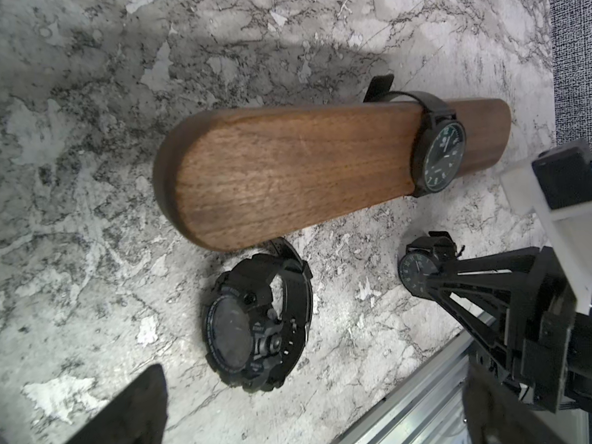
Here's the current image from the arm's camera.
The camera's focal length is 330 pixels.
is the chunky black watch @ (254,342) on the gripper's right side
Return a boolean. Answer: false
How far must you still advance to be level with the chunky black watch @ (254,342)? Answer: It's 5.2 centimetres.
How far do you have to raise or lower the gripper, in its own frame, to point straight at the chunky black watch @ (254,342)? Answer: Shift 4.6 centimetres down.
